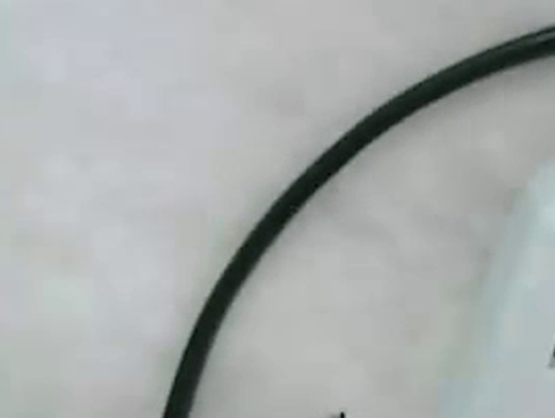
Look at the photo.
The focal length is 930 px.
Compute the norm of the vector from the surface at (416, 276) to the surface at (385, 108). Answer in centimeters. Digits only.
2.6
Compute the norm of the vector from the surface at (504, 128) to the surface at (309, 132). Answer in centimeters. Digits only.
2.8
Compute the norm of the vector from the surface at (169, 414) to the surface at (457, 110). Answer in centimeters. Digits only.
6.6
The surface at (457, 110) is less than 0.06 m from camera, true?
no
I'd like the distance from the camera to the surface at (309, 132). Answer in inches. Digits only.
5.3
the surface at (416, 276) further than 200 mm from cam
no
